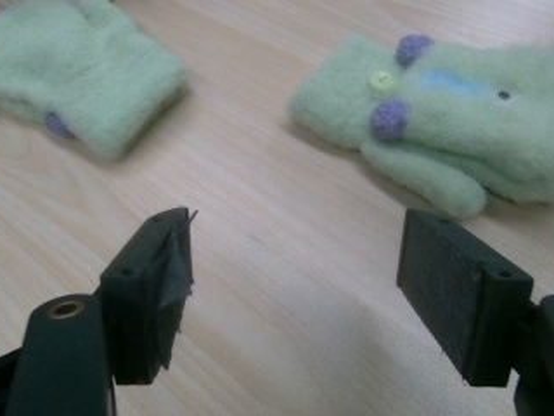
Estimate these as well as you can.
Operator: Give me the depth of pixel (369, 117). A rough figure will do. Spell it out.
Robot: one hundred fifty-seven millimetres
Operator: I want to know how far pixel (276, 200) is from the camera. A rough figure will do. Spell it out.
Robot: one hundred fifty-five millimetres
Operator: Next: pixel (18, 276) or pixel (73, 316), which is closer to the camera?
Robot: pixel (73, 316)
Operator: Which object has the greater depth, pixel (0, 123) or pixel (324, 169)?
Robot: pixel (0, 123)
